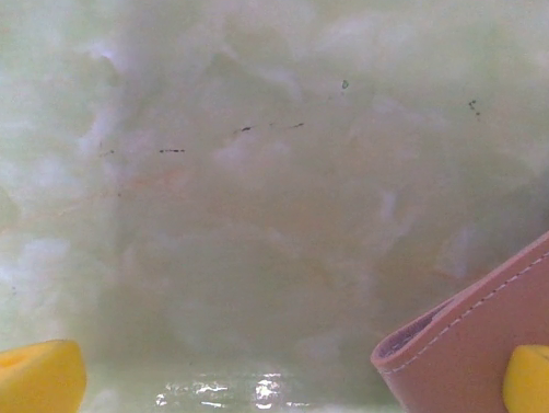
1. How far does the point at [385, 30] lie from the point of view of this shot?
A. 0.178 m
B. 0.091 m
B. 0.091 m
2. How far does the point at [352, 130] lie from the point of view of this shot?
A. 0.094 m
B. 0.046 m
A. 0.094 m
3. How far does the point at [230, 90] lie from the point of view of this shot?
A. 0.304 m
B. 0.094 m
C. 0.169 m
B. 0.094 m
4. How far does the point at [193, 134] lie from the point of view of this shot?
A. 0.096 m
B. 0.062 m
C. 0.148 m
A. 0.096 m
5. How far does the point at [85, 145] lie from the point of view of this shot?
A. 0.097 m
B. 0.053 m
A. 0.097 m
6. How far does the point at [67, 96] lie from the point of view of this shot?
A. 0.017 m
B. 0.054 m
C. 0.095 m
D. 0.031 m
C. 0.095 m
